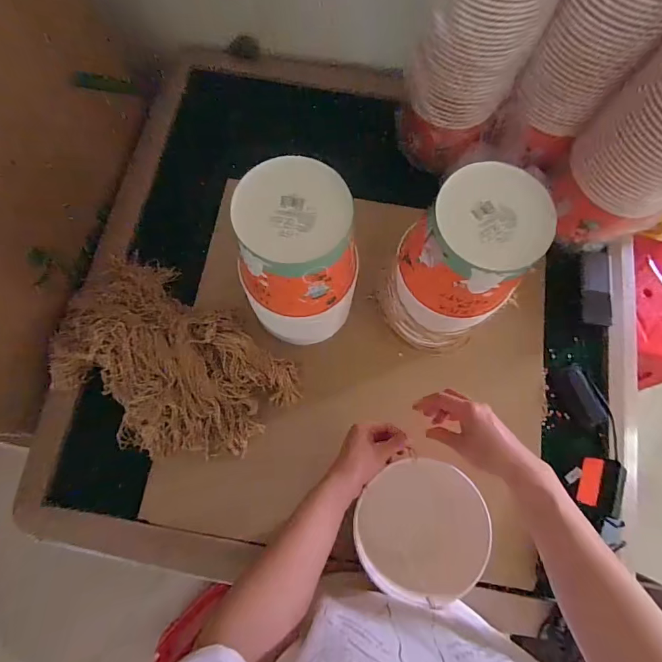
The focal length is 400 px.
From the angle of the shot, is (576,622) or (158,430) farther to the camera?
(158,430)

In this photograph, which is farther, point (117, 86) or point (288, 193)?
point (117, 86)

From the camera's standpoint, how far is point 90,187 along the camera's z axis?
2.256 ft

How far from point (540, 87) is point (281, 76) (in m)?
0.47

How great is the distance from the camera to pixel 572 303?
0.68 metres

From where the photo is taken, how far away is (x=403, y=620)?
0.40 metres

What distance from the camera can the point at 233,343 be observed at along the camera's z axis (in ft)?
2.02

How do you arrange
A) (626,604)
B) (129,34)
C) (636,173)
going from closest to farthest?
(626,604)
(636,173)
(129,34)

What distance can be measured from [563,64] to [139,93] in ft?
2.23

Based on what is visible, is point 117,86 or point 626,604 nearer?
point 626,604

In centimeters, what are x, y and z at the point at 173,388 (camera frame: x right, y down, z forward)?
(-23.2, 8.5, 59.5)

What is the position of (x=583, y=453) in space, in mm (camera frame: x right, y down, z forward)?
(397, 192, 635)

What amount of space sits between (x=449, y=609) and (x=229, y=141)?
0.85 metres

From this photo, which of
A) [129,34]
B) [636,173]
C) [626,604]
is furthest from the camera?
[129,34]

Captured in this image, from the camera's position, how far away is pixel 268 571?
42.1 centimetres

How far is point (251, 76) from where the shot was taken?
77.4 centimetres

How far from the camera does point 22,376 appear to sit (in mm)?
587

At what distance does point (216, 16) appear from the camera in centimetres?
70.8

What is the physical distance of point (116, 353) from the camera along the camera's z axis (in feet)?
1.93

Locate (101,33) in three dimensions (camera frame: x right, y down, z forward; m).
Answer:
(-0.360, -0.465, 0.632)

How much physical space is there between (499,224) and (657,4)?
1.036 feet

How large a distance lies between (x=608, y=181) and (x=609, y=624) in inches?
22.20

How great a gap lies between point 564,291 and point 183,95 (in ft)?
2.52
